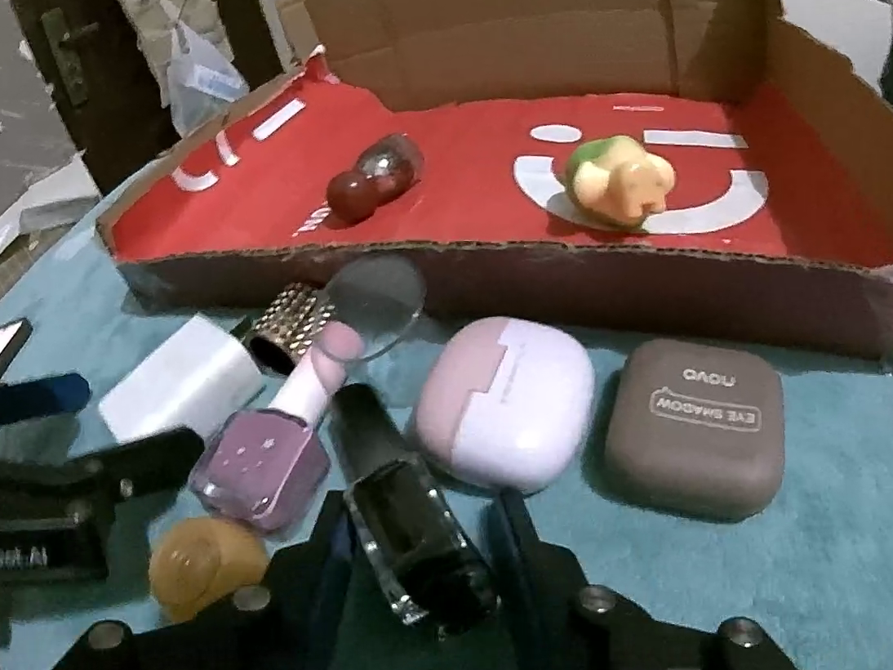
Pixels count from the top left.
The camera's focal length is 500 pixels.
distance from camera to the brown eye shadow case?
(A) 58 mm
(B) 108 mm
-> B
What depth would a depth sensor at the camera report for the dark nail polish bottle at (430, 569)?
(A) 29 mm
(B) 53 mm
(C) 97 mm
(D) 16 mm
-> C
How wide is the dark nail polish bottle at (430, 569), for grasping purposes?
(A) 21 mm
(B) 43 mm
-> A
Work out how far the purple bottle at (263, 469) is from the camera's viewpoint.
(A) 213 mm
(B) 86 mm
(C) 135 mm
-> C
